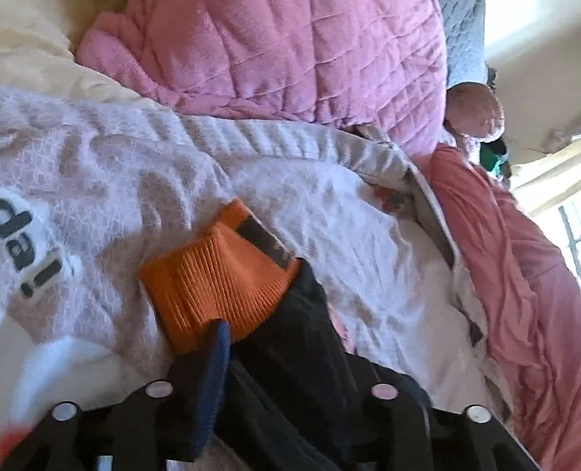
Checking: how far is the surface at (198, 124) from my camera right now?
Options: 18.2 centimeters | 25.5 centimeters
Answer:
18.2 centimeters
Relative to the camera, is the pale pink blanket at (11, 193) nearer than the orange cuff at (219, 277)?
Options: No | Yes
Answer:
Yes
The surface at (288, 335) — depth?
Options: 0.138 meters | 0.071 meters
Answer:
0.138 meters
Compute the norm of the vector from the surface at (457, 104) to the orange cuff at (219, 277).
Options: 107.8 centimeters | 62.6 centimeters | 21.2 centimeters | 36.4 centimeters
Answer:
107.8 centimeters
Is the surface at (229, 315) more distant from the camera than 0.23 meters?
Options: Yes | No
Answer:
No
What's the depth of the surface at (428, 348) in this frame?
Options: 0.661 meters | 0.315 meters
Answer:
0.315 meters
